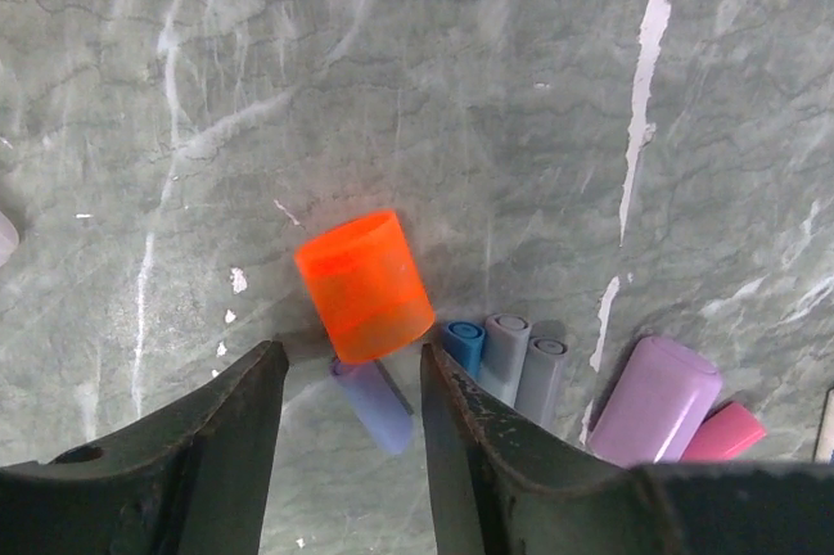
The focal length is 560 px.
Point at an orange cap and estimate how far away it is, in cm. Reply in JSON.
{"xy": [355, 262], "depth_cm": 12.9}
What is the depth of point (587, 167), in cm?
13.8
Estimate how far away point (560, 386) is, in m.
0.166
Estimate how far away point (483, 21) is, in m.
0.121
